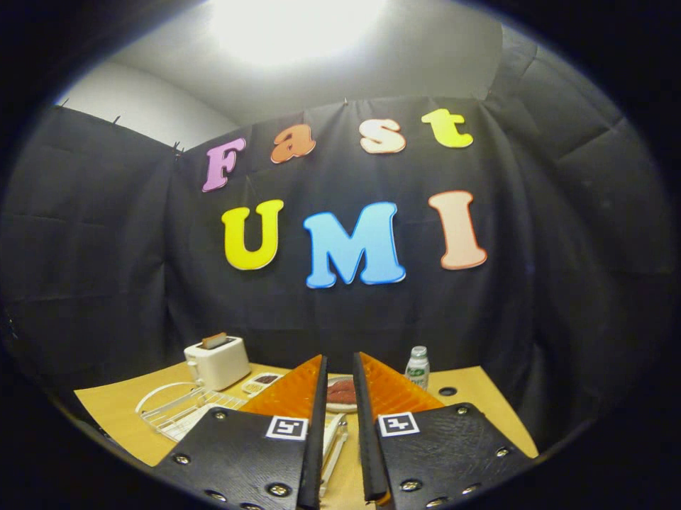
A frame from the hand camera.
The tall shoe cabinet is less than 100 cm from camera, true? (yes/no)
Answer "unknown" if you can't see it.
unknown
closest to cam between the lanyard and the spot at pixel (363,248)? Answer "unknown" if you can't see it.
unknown
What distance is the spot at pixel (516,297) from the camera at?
~64.0 cm
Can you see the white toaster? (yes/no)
yes
